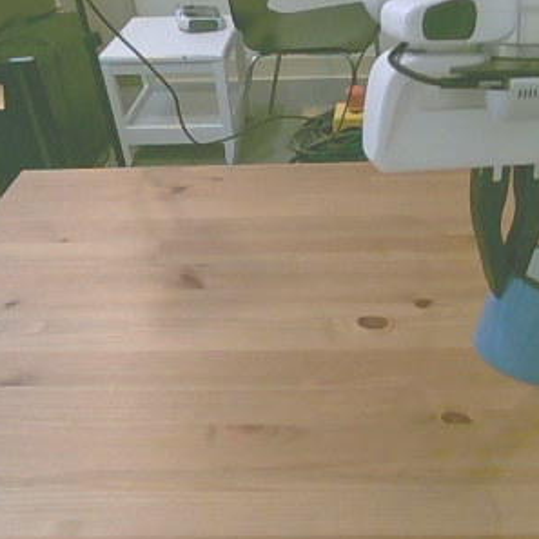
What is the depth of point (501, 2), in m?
0.398
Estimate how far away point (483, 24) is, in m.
0.404
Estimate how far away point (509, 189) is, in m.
0.471
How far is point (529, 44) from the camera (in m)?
0.407
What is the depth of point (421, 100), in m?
0.434
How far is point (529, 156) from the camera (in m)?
0.460
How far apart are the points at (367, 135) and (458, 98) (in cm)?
6.2
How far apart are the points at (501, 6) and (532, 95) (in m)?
0.070
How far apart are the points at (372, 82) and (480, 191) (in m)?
0.105
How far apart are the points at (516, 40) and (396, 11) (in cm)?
7.3
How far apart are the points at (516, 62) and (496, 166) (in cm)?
7.2
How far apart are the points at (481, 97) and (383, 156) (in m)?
0.072
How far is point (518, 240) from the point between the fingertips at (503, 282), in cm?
3.9
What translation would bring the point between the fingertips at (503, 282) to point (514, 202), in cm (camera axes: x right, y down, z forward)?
0.2, -5.8, -2.2
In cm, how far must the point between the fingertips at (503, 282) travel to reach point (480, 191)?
7.6
